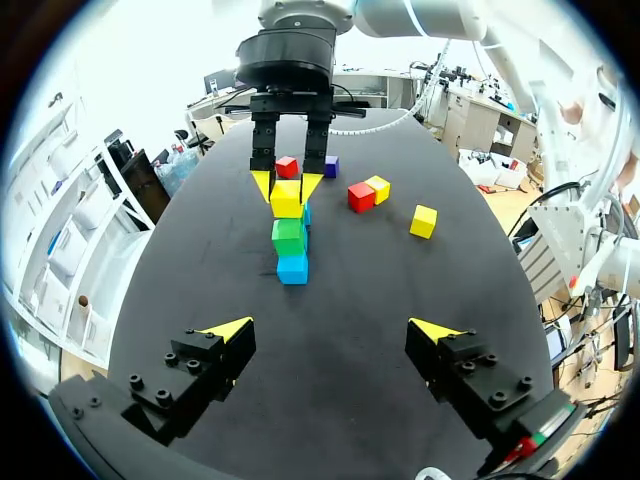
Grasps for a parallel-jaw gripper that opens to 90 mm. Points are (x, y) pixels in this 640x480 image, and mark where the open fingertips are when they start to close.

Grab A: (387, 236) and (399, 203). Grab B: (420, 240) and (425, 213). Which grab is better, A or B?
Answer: B

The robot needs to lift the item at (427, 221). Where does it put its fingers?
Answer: [[405, 220], [438, 231]]

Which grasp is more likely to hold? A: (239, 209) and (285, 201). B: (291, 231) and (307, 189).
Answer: B

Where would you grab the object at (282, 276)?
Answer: [[262, 211], [312, 205]]

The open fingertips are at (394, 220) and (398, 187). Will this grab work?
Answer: No

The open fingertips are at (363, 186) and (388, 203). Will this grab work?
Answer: Yes

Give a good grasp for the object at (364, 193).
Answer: [[348, 206], [391, 194]]

